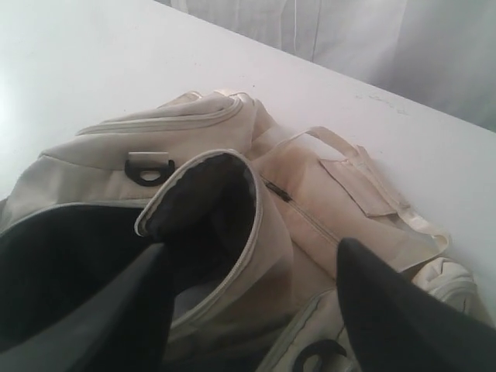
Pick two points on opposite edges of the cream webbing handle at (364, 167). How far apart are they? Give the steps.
Real size ≈ 21.8 cm
Edges: (317, 127), (449, 241)
Size in the image = √((449 − 317)² + (241 − 127)²) = 174 px
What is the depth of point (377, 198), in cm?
49.0
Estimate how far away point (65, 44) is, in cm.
79.6
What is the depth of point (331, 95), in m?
0.65
